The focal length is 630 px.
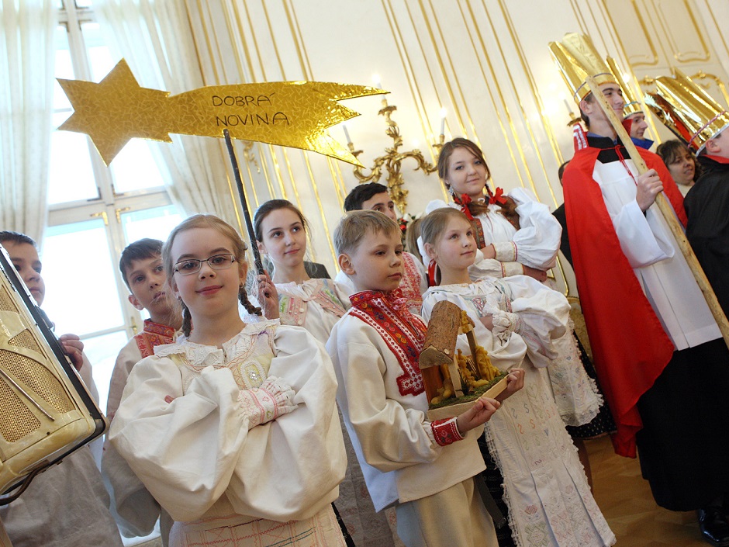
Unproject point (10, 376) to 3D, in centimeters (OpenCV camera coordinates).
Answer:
(-62, 18, 114)

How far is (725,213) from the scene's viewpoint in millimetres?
2549

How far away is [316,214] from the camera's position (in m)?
4.42

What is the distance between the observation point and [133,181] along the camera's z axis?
5.34m

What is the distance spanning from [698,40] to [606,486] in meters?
4.96

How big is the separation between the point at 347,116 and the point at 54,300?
127 inches

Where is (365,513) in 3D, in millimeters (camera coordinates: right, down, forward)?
(5, 844, 2207)

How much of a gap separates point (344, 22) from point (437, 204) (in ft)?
8.08

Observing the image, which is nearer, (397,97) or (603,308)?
(603,308)

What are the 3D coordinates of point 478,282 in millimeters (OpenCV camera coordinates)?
(420, 31, 2273)

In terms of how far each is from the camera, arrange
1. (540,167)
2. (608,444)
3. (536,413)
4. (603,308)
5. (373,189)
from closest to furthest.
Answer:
(536,413) < (603,308) < (373,189) < (608,444) < (540,167)

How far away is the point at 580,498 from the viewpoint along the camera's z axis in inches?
75.3

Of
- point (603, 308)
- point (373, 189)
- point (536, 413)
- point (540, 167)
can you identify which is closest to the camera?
point (536, 413)

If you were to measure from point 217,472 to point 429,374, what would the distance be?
610 millimetres

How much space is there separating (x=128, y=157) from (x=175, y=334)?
386 cm

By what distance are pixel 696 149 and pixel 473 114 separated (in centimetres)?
231

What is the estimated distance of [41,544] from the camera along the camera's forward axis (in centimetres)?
166

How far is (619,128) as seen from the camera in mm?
2411

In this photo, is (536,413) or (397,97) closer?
(536,413)

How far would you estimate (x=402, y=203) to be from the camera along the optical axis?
180 inches

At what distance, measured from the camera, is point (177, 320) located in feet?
6.91

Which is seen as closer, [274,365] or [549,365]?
[274,365]

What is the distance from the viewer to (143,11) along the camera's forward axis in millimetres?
5276
